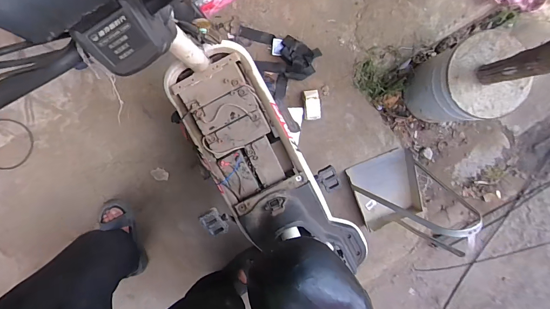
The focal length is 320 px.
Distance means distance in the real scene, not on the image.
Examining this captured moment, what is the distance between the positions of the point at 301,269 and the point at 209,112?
0.50 metres

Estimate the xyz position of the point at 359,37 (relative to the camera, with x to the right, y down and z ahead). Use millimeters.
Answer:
(324, -451, 1215)

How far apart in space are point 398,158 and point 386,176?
9.3cm

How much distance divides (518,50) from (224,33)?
3.187 ft

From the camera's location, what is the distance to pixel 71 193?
114.4cm

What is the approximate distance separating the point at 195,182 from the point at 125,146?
0.28m

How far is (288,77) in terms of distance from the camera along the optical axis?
1.16 m

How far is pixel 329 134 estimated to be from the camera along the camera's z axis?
125.6 centimetres

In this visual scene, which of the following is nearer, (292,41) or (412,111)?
(292,41)

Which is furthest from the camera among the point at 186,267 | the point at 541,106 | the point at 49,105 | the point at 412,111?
the point at 541,106

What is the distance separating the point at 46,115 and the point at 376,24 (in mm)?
1237

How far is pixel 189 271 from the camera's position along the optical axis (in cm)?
126.1

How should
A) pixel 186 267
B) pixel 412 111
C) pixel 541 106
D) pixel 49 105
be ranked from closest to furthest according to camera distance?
pixel 49 105 → pixel 186 267 → pixel 412 111 → pixel 541 106

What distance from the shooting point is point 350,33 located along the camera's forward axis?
47.17 inches

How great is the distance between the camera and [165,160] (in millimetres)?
1169

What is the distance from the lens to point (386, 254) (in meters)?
1.48

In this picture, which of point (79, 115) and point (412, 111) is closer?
point (79, 115)

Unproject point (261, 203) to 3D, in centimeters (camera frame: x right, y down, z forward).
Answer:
(-3.8, 14.0, 90.7)

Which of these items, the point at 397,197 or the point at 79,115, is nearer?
the point at 79,115

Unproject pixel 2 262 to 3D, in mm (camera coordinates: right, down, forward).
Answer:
(-974, 386, 1135)

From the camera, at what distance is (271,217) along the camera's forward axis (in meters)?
0.91

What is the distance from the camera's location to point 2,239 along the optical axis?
44.52 inches

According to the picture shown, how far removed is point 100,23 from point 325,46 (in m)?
0.97
